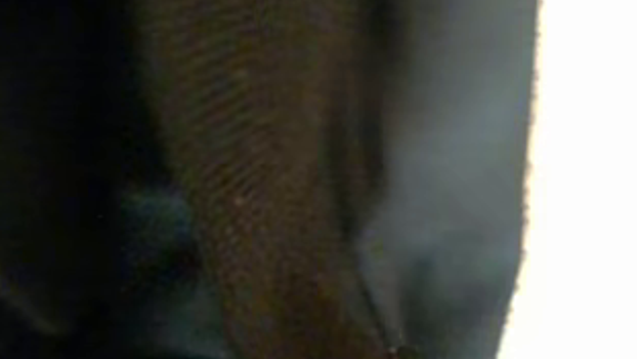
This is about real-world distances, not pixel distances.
Query: need distance pixel (404,296) to pixel (433,323)
Reply in plain English.
Result: Pixel (433,323) lies at a distance from pixel (404,296) of about 12 millimetres.
Query: Tell me the distance from the viewpoint to pixel (398,294). Reply in plain English.
Result: The camera sees pixel (398,294) at a depth of 159 millimetres.
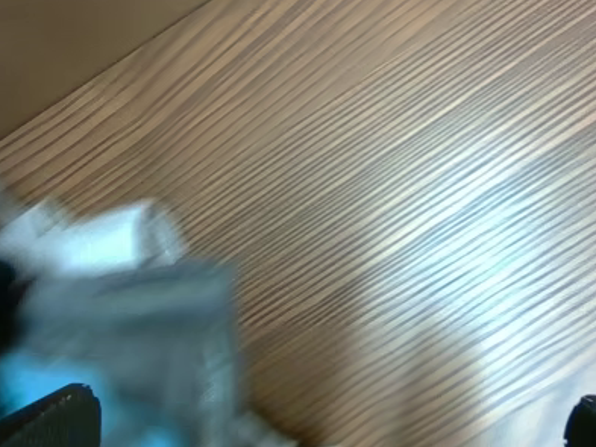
Query: need distance pixel (49,134) to pixel (182,26)
Reply in plain English.
Result: Pixel (182,26) lies at a distance from pixel (49,134) of about 92 millimetres.
Query: Tell me the distance from the viewpoint to pixel (49,134). Reply in plain English.
Result: The camera sees pixel (49,134) at a depth of 277 millimetres.
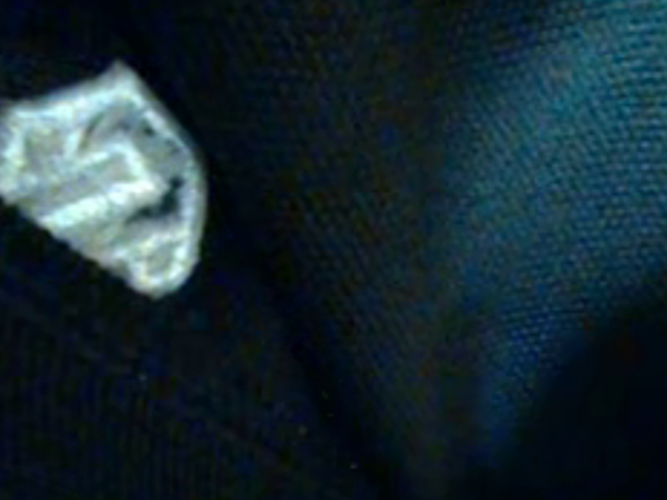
Query: need distance pixel (530,231) to pixel (587,498)
Reply in plain English.
Result: Pixel (587,498) lies at a distance from pixel (530,231) of about 31 millimetres.
Query: Tell me the distance from the viewpoint to pixel (564,127). Reply in plain English.
Result: The camera sees pixel (564,127) at a depth of 87 millimetres.
